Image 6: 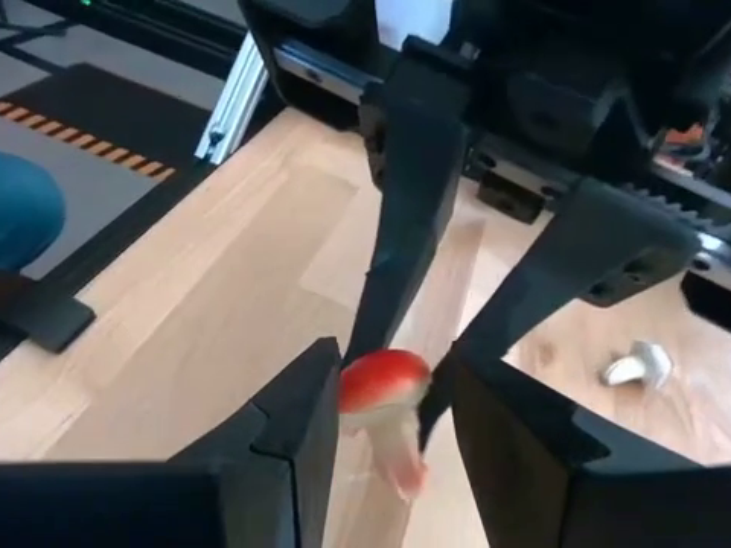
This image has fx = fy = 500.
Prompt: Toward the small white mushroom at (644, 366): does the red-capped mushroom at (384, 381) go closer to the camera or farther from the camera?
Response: Farther.

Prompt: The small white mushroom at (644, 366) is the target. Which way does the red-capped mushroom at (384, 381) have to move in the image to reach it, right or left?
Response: Right.

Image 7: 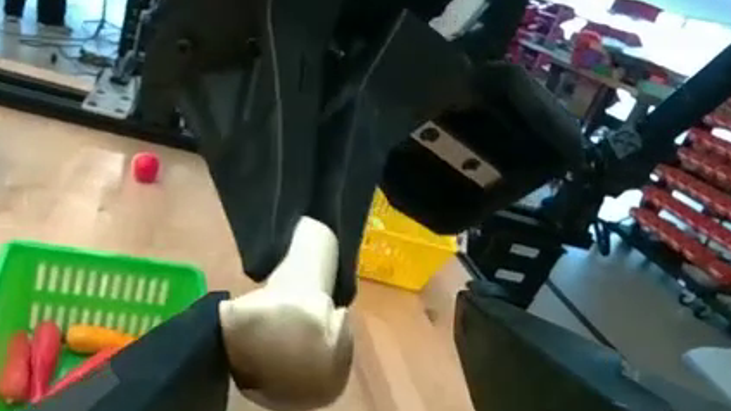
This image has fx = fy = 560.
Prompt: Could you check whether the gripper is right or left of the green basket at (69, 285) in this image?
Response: Right.

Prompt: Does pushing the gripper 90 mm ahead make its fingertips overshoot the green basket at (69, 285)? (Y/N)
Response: N.

